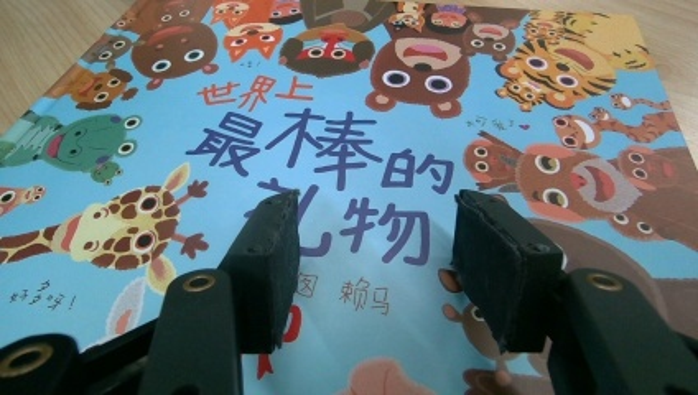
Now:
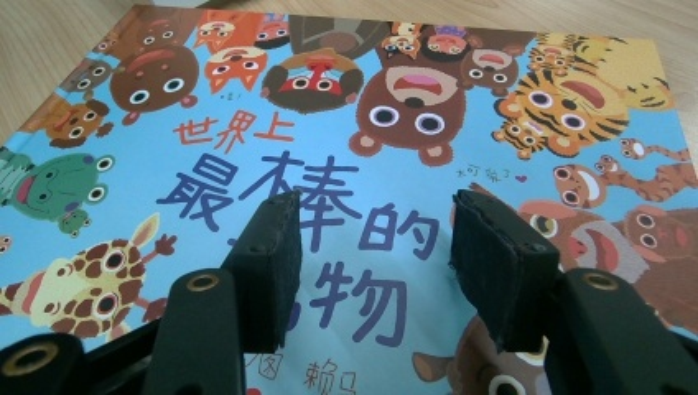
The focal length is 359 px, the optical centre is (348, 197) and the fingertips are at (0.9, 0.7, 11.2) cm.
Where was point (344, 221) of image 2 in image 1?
[367, 164]
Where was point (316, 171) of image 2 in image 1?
[337, 124]
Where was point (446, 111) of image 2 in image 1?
[453, 73]
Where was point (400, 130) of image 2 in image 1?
[412, 90]
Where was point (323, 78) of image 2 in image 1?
[337, 48]
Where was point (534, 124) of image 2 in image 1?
[532, 83]
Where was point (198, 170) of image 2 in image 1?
[224, 126]
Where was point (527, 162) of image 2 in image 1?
[529, 113]
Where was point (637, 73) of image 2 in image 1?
[621, 41]
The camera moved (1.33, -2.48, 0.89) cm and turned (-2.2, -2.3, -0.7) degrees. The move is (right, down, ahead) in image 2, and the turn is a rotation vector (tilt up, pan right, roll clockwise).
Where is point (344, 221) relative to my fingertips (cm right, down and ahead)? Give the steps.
In image 1: (367, 164)
Lens distortion: small
Without the rotation = (367, 164) rotated by (2.2, 2.3, 0.7) degrees = (382, 150)
Parallax in y = 150 - 221 = -71 px
Pixels from centre = 150 - 197 = -47 px
Depth = (focal length × move down - pixels from centre × move ahead) / parallax = (359 × (-2.48) - (-47) × 0.89) / (-71) = (-890.32 - (-41.83)) / (-71) = -848.49 / (-71) = 12.0 cm
Right of the camera = (x - centre x) × depth / focal length = (344 - 348) × 12.0 / 359 = -0.1 cm
Down from the camera = (y - centre y) × depth / focal length = (221 - 197) × 12.0 / 359 = 0.8 cm
From the fingertips = (right, down, depth) - fingertips = (-0.1, 0.8, 12.0) - (0.9, 0.7, 11.2) = (-1.0, 0.1, 0.8) cm
Would the fingertips close on that exact spot? maybe
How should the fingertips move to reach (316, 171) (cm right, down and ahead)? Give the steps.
In image 1: (337, 124)
Lens distortion: small
Without the rotation = (337, 124) rotated by (2.2, 2.3, 0.7) degrees = (352, 110)
Parallax in y = 110 - 171 = -61 px
Pixels from centre = 110 - 197 = -87 px
Depth = (focal length × move down - pixels from centre × move ahead) / parallax = (359 × (-2.48) - (-87) × 0.89) / (-61) = (-890.32 - (-77.43)) / (-61) = -812.89 / (-61) = 13.3 cm
Right of the camera = (x - centre x) × depth / focal length = (316 - 348) × 13.3 / 359 = -1.2 cm
Down from the camera = (y - centre y) × depth / focal length = (171 - 197) × 13.3 / 359 = -1.0 cm
From the fingertips = (right, down, depth) - fingertips = (-1.2, -1.0, 13.3) - (0.9, 0.7, 11.2) = (-2.1, -1.7, 2.1) cm
Would the fingertips close on that exact spot? no
